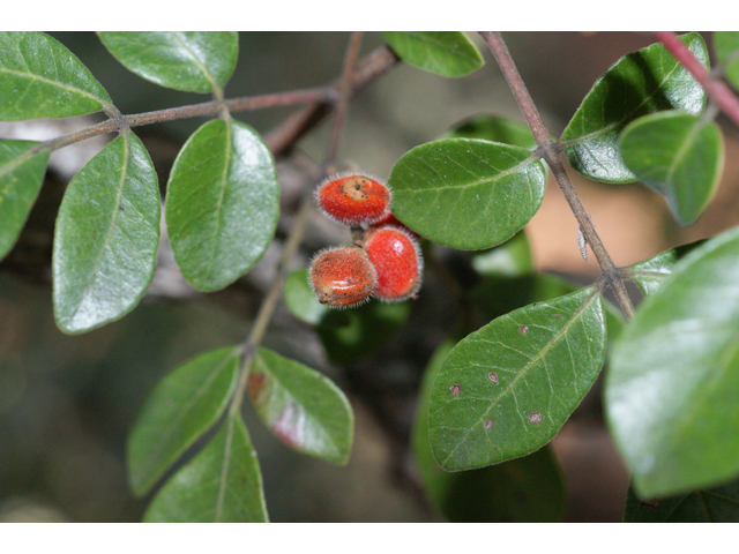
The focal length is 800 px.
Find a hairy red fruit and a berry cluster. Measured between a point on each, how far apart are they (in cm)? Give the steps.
Hairy red fruit: pixel (353, 199), depth ≈ 8.0 cm
Berry cluster: pixel (371, 252), depth ≈ 8.4 cm
Offset across the image ≈ 0.5 cm
Depth offset = 8.4 - 8.0 = 0.4 cm
Straight-line distance = √(offset across the image² + depth offset²) = √(0.5² + 0.4²) = 0.6 cm
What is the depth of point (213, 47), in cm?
8.3
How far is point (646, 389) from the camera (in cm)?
5.4
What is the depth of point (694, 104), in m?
0.076
